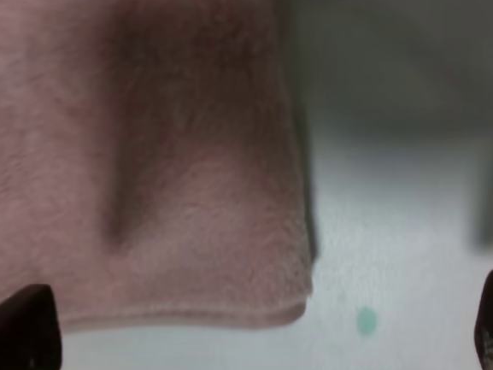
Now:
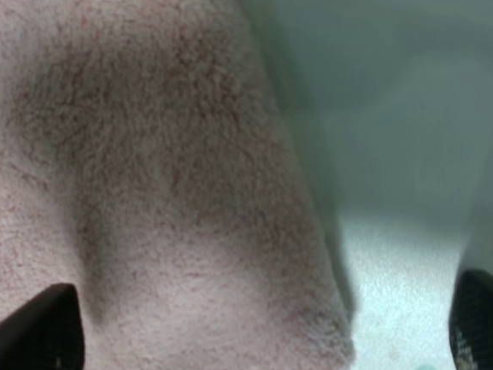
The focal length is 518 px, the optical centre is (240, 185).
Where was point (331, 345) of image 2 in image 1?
[296, 275]
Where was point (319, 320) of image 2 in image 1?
[289, 252]
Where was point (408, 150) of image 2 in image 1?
[382, 122]
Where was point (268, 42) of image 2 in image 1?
[286, 17]
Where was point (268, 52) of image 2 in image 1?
[285, 25]
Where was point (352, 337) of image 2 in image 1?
[311, 277]
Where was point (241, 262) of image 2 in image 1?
[232, 198]
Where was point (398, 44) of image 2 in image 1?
[388, 34]
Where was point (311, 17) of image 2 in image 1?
[324, 2]
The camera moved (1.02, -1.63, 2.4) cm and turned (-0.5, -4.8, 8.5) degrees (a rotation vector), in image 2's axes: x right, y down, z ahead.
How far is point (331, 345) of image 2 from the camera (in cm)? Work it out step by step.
Match in image 1: (296, 275)
Lens distortion: small
Corrected for the turn = (296, 275) rotated by (0.5, 4.8, -8.5) degrees = (353, 259)
Parallax in y = 259 - 345 = -86 px
Pixels from centre = 259 - 185 = 74 px
Depth = (focal length * move down - pixels from centre * move ahead) / parallax = (518 * (-1.63) - 74 * 2.4) / (-86) = (-844.34 - 177.6) / (-86) = -1021.94 / (-86) = 11.9 cm
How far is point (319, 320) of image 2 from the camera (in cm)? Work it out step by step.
Match in image 1: (289, 252)
Lens distortion: small
Corrected for the turn = (289, 252) rotated by (0.5, 4.8, -8.5) degrees = (342, 237)
Parallax in y = 237 - 320 = -83 px
Pixels from centre = 237 - 185 = 52 px
Depth = (focal length * move down - pixels from centre * move ahead) / parallax = (518 * (-1.63) - 52 * 2.4) / (-83) = (-844.34 - 124.8) / (-83) = -969.14 / (-83) = 11.7 cm
